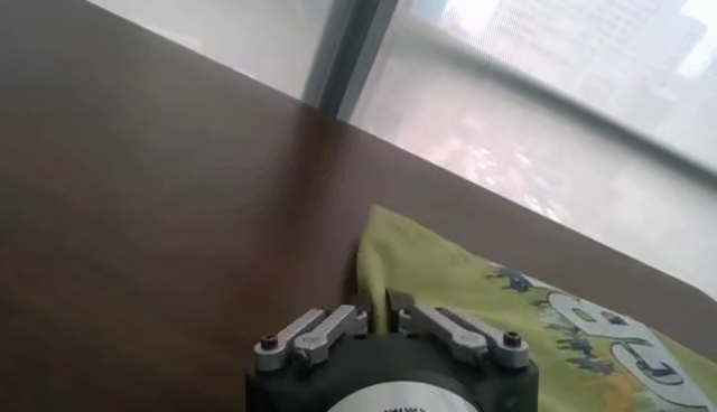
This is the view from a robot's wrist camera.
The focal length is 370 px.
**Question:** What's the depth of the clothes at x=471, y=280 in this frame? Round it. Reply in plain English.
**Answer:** It's 31 centimetres away.

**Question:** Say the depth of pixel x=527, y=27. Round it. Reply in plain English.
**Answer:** It's roughly 60 centimetres from the lens.

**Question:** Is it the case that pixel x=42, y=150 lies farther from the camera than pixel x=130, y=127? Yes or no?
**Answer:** No

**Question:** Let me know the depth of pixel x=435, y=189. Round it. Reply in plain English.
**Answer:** Approximately 45 centimetres.

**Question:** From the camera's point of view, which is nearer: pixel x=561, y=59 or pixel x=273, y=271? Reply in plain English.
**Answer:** Pixel x=273, y=271 is closer to the camera.

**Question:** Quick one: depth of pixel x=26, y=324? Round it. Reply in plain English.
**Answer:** Maybe 16 centimetres.

